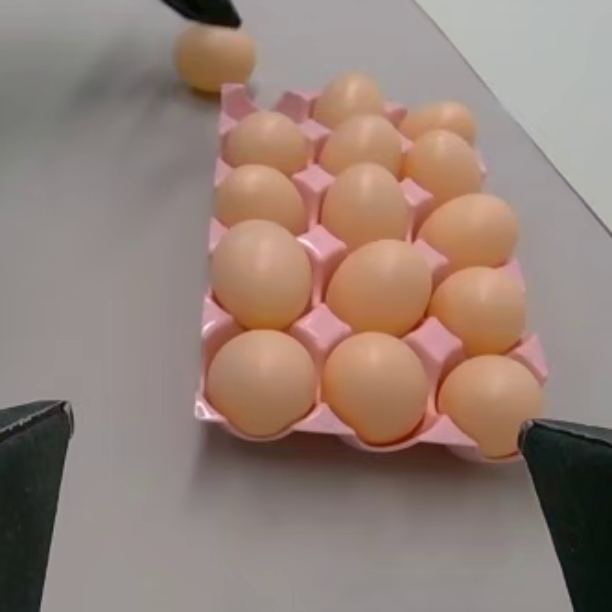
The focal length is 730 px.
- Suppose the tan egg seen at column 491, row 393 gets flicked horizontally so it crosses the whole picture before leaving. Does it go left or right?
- Left.
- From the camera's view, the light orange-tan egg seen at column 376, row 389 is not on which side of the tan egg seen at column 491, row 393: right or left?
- Right.
